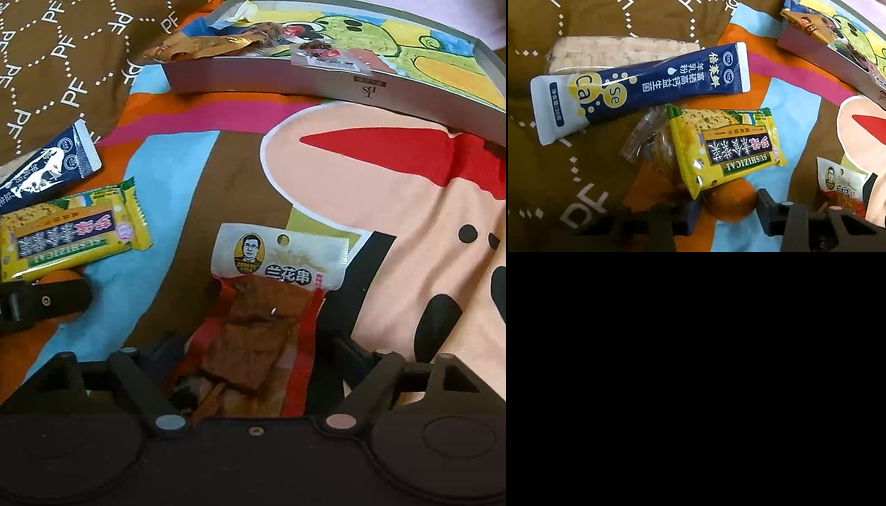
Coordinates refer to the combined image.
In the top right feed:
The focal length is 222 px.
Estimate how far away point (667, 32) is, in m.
0.208
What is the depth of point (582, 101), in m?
0.115
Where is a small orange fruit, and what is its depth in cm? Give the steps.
Position in the image: (731, 200)
Edges: (707, 211), (756, 193)
Size in the image = √((756 − 707)² + (211 − 193)²) = 52 px
True size ≈ 3.4 cm
Distance from the camera = focal length × true size ÷ size in the image = 222 × 3.4 ÷ 52 = 14.5 cm
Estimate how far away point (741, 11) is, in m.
0.264
